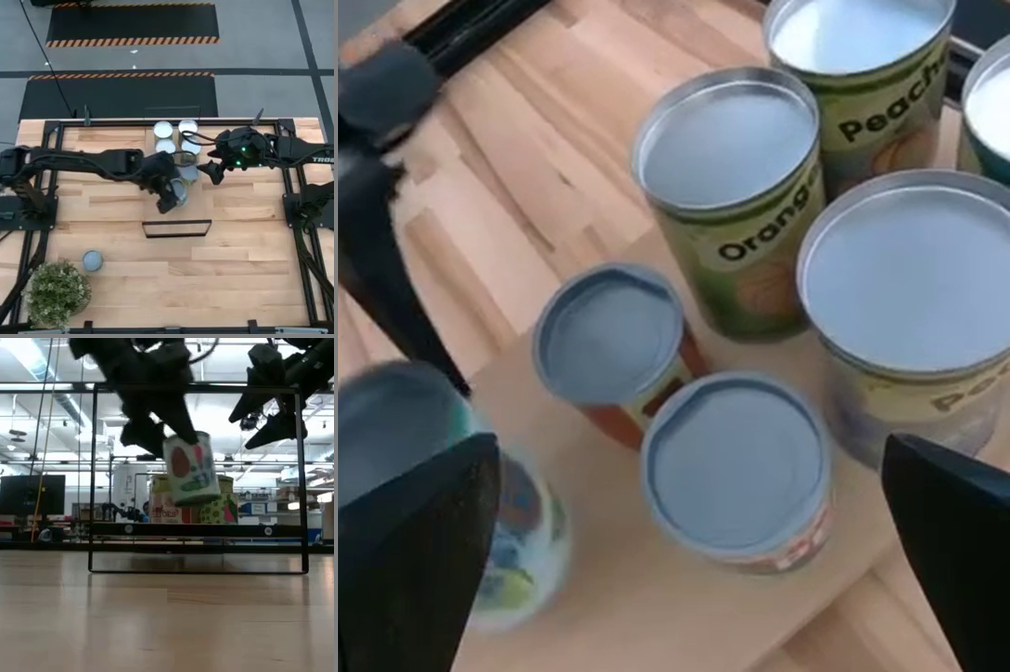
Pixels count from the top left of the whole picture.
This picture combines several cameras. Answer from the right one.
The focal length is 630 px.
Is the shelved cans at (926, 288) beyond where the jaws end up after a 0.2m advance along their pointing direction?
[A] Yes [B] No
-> [B] No
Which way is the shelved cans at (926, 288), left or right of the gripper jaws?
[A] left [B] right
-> [B] right
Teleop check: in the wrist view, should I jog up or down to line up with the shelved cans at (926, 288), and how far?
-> up: 0.010m
